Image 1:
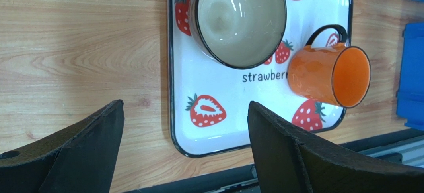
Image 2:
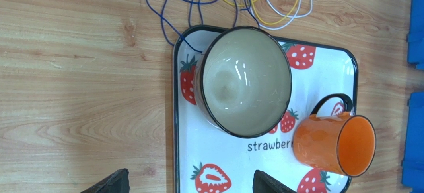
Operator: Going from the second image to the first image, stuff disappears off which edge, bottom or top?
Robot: Top
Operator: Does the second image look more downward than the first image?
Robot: No
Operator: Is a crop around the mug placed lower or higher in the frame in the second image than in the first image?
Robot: Lower
